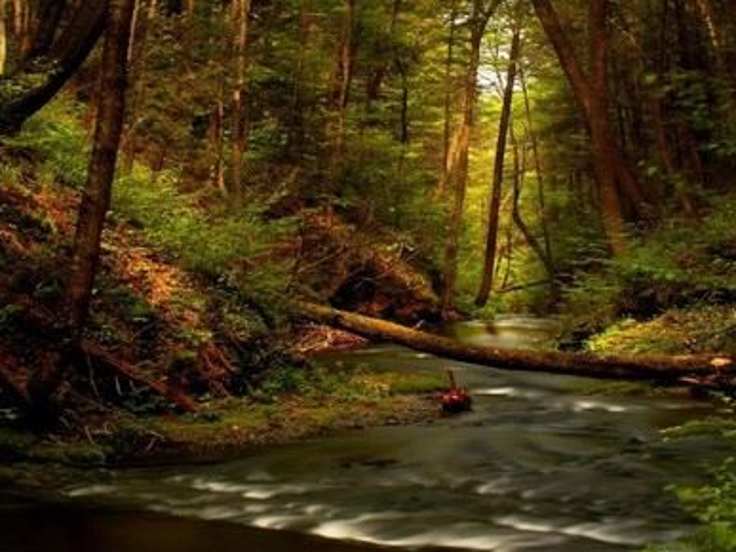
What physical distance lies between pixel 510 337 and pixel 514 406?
35.9ft

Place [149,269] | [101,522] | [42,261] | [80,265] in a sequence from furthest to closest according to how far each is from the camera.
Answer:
[149,269] → [42,261] → [80,265] → [101,522]

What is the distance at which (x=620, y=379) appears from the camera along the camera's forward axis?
11454 mm

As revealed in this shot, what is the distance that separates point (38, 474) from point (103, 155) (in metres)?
3.07

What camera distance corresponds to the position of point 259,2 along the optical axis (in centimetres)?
2789

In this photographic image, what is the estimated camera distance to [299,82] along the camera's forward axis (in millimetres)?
23728

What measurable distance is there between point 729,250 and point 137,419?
958cm

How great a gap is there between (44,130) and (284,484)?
335 inches

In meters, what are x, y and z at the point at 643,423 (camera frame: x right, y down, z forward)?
(3.45, 1.84, 11.45)

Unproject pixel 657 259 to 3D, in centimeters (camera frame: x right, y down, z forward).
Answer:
(427, -24, 1355)

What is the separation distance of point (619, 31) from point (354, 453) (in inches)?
902

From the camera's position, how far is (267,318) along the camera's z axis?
13.9 metres

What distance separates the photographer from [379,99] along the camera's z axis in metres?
31.3

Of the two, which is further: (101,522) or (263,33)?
(263,33)

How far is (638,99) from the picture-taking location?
103 feet

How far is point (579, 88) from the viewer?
18427 mm

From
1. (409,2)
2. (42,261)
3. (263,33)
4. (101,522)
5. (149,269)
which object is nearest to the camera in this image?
(101,522)

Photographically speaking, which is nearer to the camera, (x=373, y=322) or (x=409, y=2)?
(x=373, y=322)

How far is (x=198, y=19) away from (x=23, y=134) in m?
7.82

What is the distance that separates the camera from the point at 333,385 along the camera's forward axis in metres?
13.3

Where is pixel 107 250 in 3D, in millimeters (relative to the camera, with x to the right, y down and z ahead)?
(-3526, -347, 12414)

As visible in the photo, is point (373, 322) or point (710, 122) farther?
point (373, 322)

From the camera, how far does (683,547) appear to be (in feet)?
15.0
